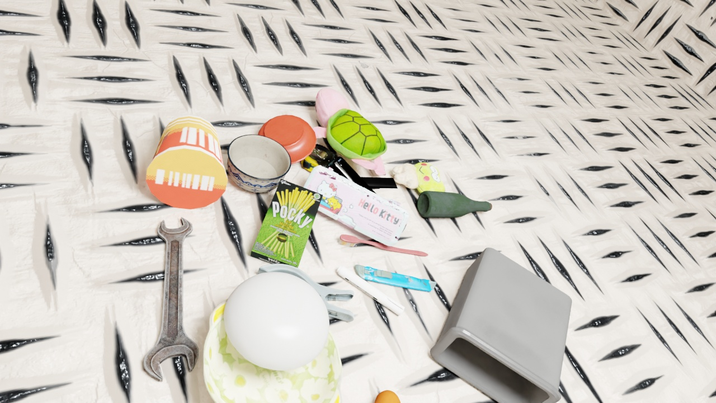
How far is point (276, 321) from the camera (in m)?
0.68
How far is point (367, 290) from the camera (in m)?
0.87
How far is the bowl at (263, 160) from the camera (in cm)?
94.4
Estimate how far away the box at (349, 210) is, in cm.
94.6
